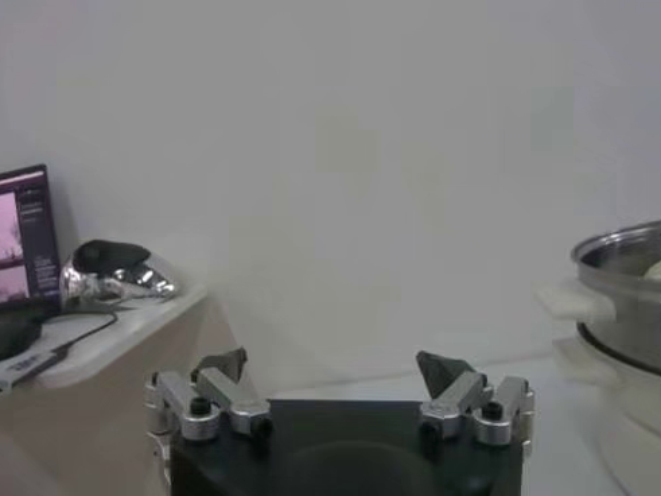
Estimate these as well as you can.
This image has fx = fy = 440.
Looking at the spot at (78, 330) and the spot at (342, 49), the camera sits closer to the spot at (78, 330).
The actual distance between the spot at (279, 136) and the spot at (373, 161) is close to 158 millimetres.
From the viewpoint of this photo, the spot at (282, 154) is 721 millimetres away.
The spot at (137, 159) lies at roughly 751 millimetres from the camera.
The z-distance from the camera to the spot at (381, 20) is 677 millimetres.
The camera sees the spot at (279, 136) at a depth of 718 millimetres.
